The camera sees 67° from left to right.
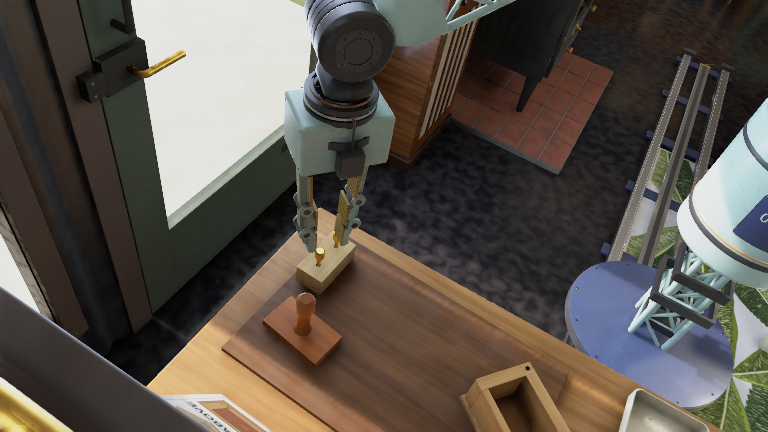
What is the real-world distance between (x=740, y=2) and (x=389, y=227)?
3609 millimetres

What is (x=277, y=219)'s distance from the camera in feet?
6.776

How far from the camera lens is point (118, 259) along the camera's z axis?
144.0cm

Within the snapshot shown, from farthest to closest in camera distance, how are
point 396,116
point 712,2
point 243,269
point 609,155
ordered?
point 712,2
point 609,155
point 396,116
point 243,269

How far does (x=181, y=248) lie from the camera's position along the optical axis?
5.539ft

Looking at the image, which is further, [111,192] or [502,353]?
[111,192]

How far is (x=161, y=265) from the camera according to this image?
1.636m

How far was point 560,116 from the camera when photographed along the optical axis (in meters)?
2.745

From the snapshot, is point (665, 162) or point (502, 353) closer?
point (502, 353)

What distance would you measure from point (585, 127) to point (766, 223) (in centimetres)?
166.0

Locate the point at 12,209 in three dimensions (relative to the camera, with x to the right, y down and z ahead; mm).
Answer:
(-690, -12, 1068)

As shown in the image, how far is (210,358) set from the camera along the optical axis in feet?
2.784

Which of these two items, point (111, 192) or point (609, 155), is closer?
point (111, 192)

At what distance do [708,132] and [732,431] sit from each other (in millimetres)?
1601

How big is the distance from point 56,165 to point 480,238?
1452 millimetres

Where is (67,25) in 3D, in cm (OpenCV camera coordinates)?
(-54.6, -32.8, 99.1)

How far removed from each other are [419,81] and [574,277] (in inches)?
35.97

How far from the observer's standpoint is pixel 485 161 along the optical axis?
2.476m

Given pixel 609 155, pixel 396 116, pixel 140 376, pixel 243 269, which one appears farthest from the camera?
pixel 609 155

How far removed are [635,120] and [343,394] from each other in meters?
2.548

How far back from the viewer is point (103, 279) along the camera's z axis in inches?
57.49

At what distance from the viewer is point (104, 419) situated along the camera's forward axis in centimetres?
19.0

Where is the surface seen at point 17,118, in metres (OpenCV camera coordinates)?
(-0.643, -0.171, 1.009)
